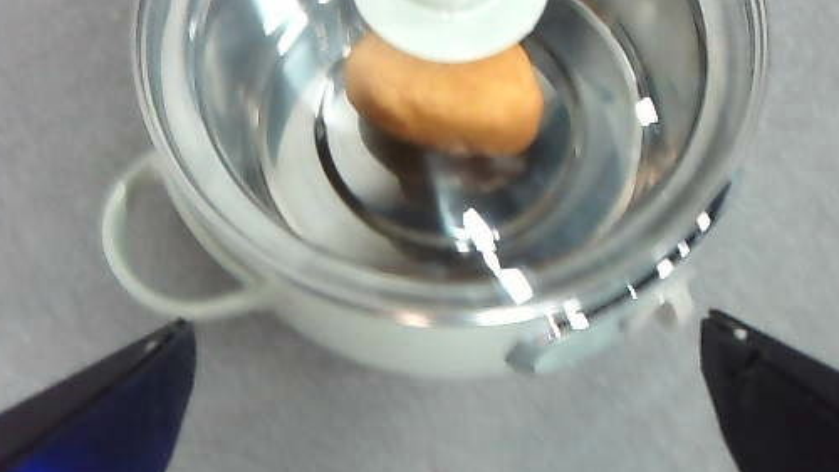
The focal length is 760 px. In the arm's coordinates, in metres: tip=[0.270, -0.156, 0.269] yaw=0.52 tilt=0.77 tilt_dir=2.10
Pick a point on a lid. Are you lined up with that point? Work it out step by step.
Lid: pixel (453, 59)
Where the gripper would land if lowered straight down: (455, 458)
Offset right in the image ≈ 0.001 m
Offset up in the image ≈ 0.119 m
Image right, in the arm's axes = (cos(yaw), sin(yaw)) = (cos(0.52), sin(0.52)) = (0.868, 0.497)
Image up, in the arm's axes = (-sin(yaw), cos(yaw)) = (-0.497, 0.868)
Move = offset right × image right + offset up × image up = 0.001 × (0.868, 0.497) + 0.119 × (-0.497, 0.868) = (-0.058, 0.104) m
New position = tip + move = (0.270, -0.156) + (-0.058, 0.104) = (0.212, -0.052) m
Distance to move = √((-0.058)² + 0.104²) = 0.119 m
Lined up (within 0.02 m)? 0.119 ≥ 0.02, so no
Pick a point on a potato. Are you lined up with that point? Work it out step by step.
Potato: pixel (447, 98)
Where the gripper would land if lowered straight down: (455, 458)
Offset right in the image ≈ -0.001 m
Offset up in the image ≈ 0.129 m
Image right, in the arm's axes = (cos(yaw), sin(yaw)) = (cos(0.52), sin(0.52)) = (0.868, 0.497)
Image up, in the arm's axes = (-sin(yaw), cos(yaw)) = (-0.497, 0.868)
Move = offset right × image right + offset up × image up = -0.001 × (0.868, 0.497) + 0.129 × (-0.497, 0.868) = (-0.065, 0.111) m
New position = tip + move = (0.270, -0.156) + (-0.065, 0.111) = (0.205, -0.045) m
Distance to move = √((-0.065)² + 0.111²) = 0.129 m
Lined up (within 0.02 m)? 0.129 ≥ 0.02, so no
